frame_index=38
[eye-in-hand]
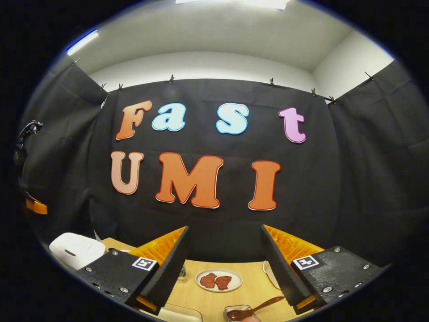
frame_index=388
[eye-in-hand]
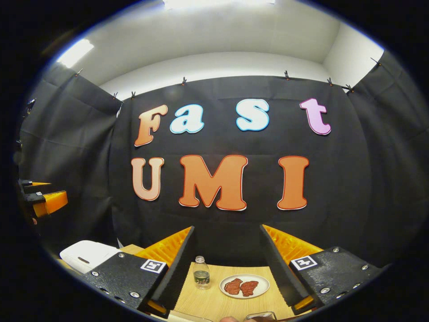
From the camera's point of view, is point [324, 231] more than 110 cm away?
nope

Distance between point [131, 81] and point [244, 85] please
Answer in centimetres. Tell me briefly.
About 167.9 cm.

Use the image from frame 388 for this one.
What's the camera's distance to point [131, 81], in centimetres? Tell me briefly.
It's roughly 146.8 cm from the lens.

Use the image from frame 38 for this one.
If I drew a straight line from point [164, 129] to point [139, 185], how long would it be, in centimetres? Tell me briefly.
It's about 42.4 cm.

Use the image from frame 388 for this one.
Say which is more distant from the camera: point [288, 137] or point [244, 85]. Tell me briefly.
Probably point [244, 85].

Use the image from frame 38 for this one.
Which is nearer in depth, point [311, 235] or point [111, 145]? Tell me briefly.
Point [311, 235] sits closer.

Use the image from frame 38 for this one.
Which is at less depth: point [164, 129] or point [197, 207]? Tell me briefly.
Point [197, 207] is closer.

